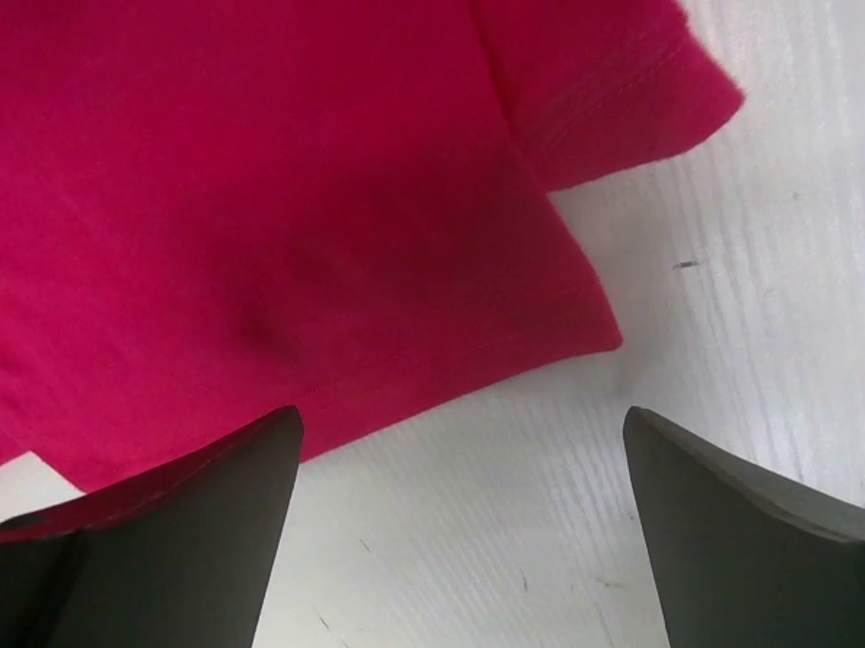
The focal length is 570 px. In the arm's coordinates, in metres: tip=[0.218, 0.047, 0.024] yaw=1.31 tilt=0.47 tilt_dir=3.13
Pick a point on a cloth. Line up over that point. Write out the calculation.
Cloth: pixel (270, 203)
Going straight down, the gripper lands at: (466, 394)
Offset right in the image ≈ -0.050 m
Offset up in the image ≈ 0.054 m
Image right, in the arm's axes = (cos(yaw), sin(yaw)) = (cos(1.31), sin(1.31)) = (0.258, 0.966)
Image up, in the arm's axes = (-sin(yaw), cos(yaw)) = (-0.966, 0.258)
Move = offset right * image right + offset up * image up = -0.050 * (0.258, 0.966) + 0.054 * (-0.966, 0.258) = (-0.065, -0.034) m
New position = tip + move = (0.218, 0.047) + (-0.065, -0.034) = (0.153, 0.013) m
Distance to move = sqrt((-0.065)^2 + (-0.034)^2) = 0.073 m
Lined up before moving (within 0.02 m)? 0.073 >= 0.02, so no
